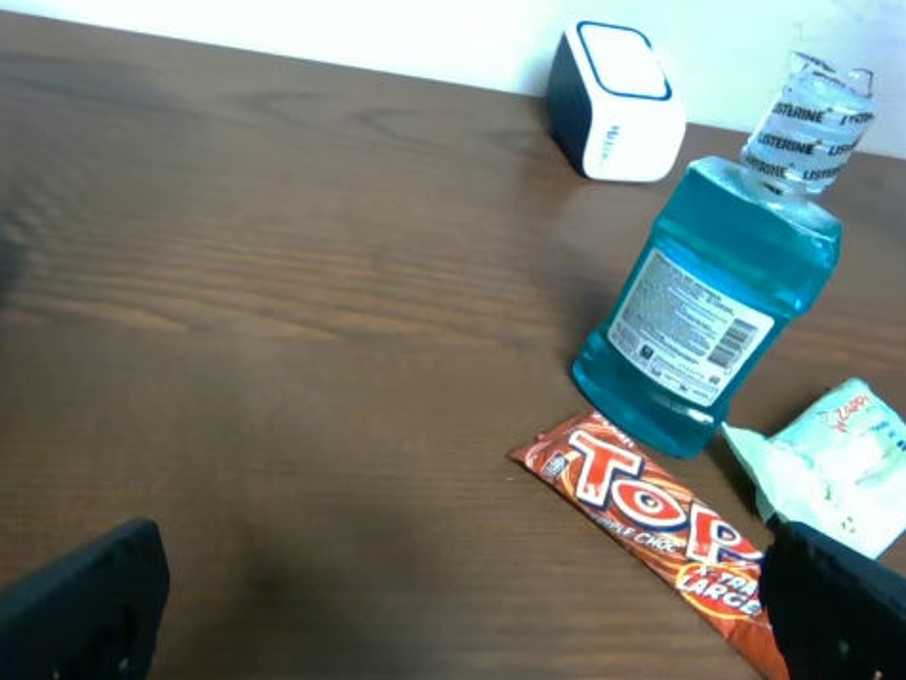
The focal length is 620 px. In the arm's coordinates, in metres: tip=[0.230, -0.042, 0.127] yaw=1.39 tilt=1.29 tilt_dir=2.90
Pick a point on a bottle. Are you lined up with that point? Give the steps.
Bottle: pixel (737, 260)
Going straight down, the gripper lands: below the image
Offset right in the image ≈ 0.118 m
Offset up in the image ≈ 0.152 m
Image right, in the arm's axes = (cos(yaw), sin(yaw)) = (cos(1.39), sin(1.39)) = (0.180, 0.984)
Image up, in the arm's axes = (-sin(yaw), cos(yaw)) = (-0.984, 0.180)
Move = offset right · image right + offset up · image up = 0.118 · (0.180, 0.984) + 0.152 · (-0.984, 0.180) = (-0.128, 0.143) m
Goal = tip + move = (0.230, -0.042) + (-0.128, 0.143) = (0.102, 0.101) m
Length of the move = √((-0.128)² + 0.143²) = 0.192 m
Lined up (within 0.02 m)? 0.192 ≥ 0.02, so no
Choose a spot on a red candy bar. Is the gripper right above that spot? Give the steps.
Red candy bar: pixel (581, 458)
Going straight down, the gripper lands: below the image
Offset right in the image ≈ 0.083 m
Offset up in the image ≈ 0.118 m
Image right, in the arm's axes = (cos(yaw), sin(yaw)) = (cos(1.39), sin(1.39)) = (0.180, 0.984)
Image up, in the arm's axes = (-sin(yaw), cos(yaw)) = (-0.984, 0.180)
Move = offset right · image right + offset up · image up = 0.083 · (0.180, 0.984) + 0.118 · (-0.984, 0.180) = (-0.101, 0.103) m
Goal = tip + move = (0.230, -0.042) + (-0.101, 0.103) = (0.129, 0.061) m
Length of the move = √((-0.101)² + 0.103²) = 0.144 m
Lined up (within 0.02 m)? 0.144 ≥ 0.02, so no
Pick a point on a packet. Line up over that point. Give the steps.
Packet: pixel (847, 473)
Going straight down, the gripper lands: below the image
Offset right in the image ≈ 0.213 m
Offset up in the image ≈ 0.123 m
Image right, in the arm's axes = (cos(yaw), sin(yaw)) = (cos(1.39), sin(1.39)) = (0.180, 0.984)
Image up, in the arm's axes = (-sin(yaw), cos(yaw)) = (-0.984, 0.180)
Move = offset right · image right + offset up · image up = 0.213 · (0.180, 0.984) + 0.123 · (-0.984, 0.180) = (-0.083, 0.232) m
Goal = tip + move = (0.230, -0.042) + (-0.083, 0.232) = (0.147, 0.190) m
Length of the move = √((-0.083)² + 0.232²) = 0.246 m
Lined up before moving (within 0.02 m)? 0.246 ≥ 0.02, so no
